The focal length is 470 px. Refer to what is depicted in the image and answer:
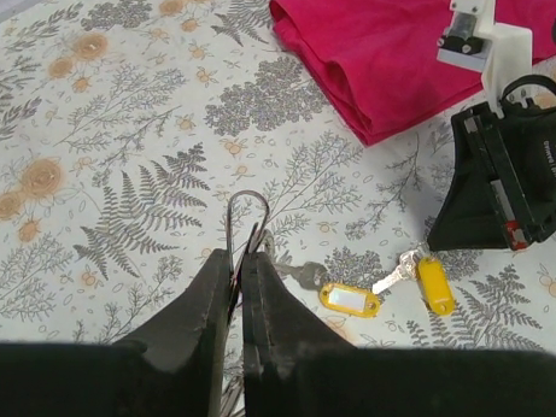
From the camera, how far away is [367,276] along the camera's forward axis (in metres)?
0.402

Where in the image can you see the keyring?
(245,215)

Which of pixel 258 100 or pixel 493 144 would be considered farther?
pixel 258 100

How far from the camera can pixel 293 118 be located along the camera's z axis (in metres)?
0.469

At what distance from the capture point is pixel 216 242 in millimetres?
418

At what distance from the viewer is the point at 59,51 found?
1.695 ft

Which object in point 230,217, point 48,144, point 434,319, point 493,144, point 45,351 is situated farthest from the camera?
point 48,144

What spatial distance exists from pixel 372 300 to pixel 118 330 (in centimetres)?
21.3

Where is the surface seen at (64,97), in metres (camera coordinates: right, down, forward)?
(-0.231, -0.121, 0.489)

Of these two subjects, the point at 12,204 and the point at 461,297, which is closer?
the point at 461,297

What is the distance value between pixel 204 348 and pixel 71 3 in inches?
23.61

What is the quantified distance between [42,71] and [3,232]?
19.3 cm

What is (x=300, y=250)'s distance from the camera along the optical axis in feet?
1.356

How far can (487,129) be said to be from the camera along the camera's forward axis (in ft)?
1.000

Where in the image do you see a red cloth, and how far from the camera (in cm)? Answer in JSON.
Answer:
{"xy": [399, 16], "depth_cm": 49.3}

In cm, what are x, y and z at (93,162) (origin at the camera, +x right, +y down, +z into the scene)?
(-18.4, -4.6, 45.5)

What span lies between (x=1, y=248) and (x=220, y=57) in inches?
11.57

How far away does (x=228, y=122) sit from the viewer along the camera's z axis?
47.0 cm

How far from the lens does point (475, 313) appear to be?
0.388 metres
